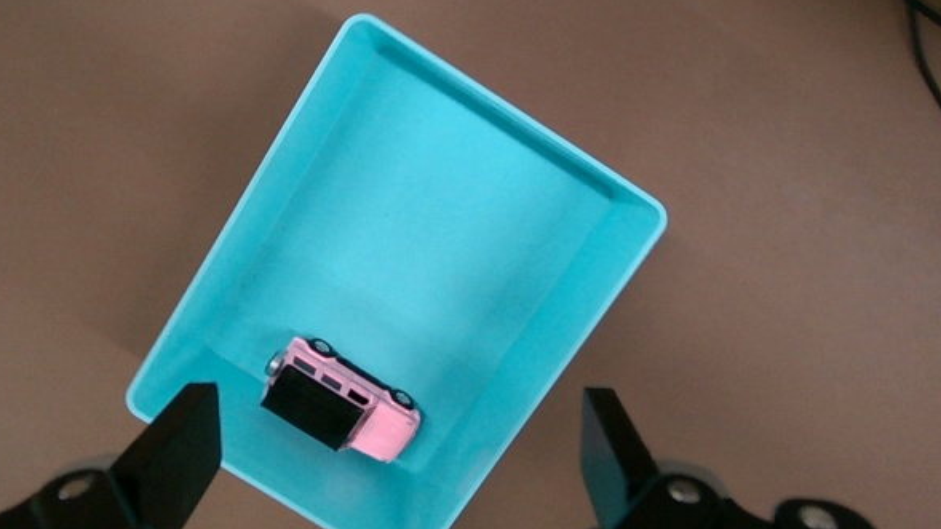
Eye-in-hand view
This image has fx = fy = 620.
I need the approach-axis distance from the fingertips to the turquoise bin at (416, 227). In inches, please. Leave out the unit. -> 12.8
Tell me if the pink jeep toy is further right than the fingers. -> No
Along the line the hand is pointing, how far ahead of the fingertips does the pink jeep toy lie, in inches? Leave out the unit. -> 11.4
